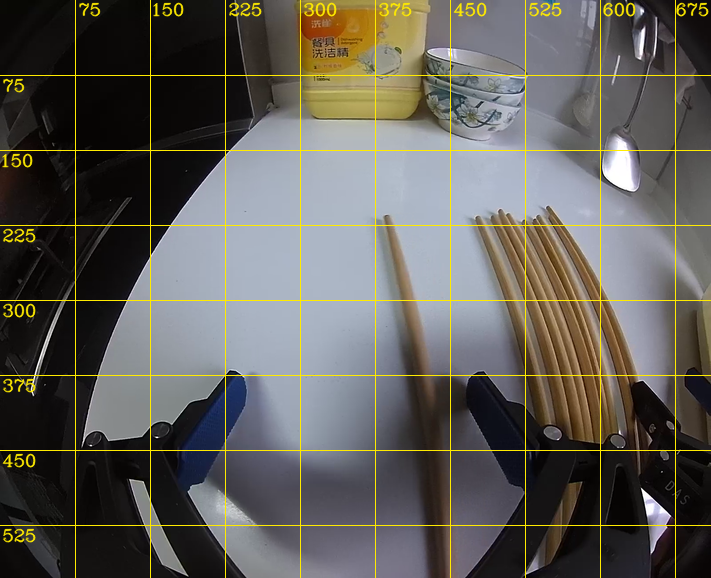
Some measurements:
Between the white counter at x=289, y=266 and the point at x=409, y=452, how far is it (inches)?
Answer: 4.5 in.
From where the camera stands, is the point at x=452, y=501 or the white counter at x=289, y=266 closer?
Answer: The point at x=452, y=501.
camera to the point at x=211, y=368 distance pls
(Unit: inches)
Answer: 4.6 in.
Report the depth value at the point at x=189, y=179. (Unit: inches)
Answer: 8.5 in.
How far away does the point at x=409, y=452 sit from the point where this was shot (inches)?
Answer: 3.9 in.
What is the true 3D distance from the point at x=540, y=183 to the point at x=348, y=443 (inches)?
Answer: 11.2 in.
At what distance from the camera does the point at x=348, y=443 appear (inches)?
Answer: 4.0 in.
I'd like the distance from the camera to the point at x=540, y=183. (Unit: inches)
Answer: 8.5 in.
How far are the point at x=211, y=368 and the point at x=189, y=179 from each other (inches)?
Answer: 8.0 in.
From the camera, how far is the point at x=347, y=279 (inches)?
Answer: 5.8 in.
